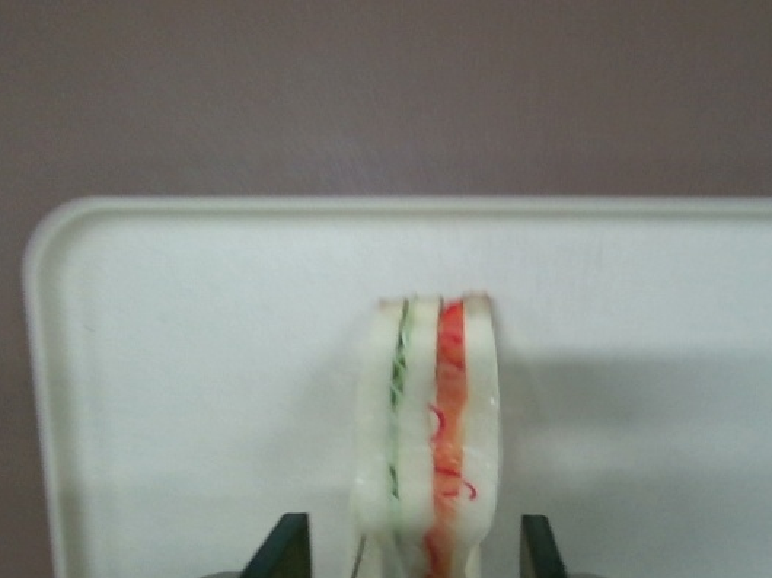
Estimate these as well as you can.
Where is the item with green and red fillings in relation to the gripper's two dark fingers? It is between the two dark fingers, over the tray.
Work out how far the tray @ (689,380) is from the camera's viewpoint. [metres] 0.242
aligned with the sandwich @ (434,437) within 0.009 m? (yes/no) No.
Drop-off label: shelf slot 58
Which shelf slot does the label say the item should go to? Slot 58
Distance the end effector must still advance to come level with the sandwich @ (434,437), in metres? 0.033
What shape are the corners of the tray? Rounded
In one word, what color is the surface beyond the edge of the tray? Brown
